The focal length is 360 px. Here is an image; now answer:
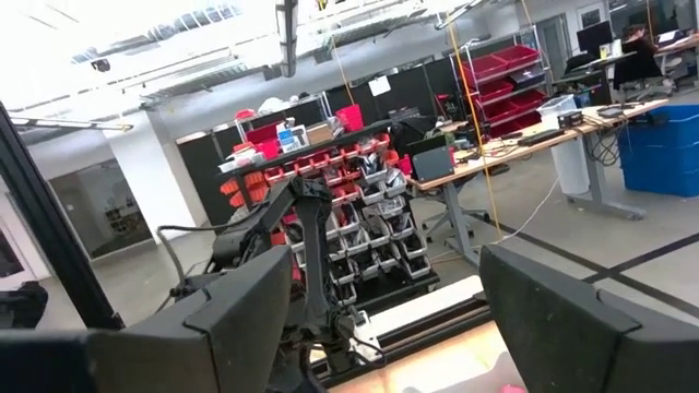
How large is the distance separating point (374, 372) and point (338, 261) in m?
1.653

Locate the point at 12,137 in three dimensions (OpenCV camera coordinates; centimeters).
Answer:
(-52.7, -9.5, 54.1)

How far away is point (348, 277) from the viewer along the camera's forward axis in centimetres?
233.2

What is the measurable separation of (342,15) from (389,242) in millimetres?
3599

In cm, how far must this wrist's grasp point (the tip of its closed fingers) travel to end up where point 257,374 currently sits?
4.9

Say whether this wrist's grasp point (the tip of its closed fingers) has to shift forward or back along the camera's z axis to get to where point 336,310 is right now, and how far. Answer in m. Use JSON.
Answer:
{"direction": "forward", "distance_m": 0.569}

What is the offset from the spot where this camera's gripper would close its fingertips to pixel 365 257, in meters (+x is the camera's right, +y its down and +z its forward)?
(0.088, 0.379, 2.258)

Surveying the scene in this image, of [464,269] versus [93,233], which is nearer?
[464,269]

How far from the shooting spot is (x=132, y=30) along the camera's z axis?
11.112 feet

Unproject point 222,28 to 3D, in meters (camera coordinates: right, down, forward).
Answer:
(-1.389, -1.831, 3.769)

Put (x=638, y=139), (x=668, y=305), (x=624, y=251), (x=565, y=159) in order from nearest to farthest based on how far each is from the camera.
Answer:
(x=668, y=305)
(x=624, y=251)
(x=638, y=139)
(x=565, y=159)

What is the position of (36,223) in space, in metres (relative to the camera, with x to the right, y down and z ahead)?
(-0.504, 0.040, 0.556)

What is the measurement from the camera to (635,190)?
2.973m

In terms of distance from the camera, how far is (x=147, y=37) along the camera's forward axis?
3473 millimetres

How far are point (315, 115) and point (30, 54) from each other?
2.724m

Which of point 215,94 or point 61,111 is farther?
point 215,94

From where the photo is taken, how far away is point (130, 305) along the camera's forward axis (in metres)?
3.793

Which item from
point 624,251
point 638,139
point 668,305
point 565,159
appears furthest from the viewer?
point 565,159

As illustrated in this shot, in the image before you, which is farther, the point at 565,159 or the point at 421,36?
the point at 421,36

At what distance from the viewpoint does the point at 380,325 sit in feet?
2.692

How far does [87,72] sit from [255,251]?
463.8cm

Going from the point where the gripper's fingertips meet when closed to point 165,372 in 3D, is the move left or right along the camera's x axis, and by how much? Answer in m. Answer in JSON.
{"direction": "left", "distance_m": 0.035}

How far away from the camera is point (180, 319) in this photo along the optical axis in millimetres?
61

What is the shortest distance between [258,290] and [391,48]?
18.783 feet

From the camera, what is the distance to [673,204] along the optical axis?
256.0 cm

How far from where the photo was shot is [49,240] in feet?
1.853

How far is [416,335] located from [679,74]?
664.8 centimetres
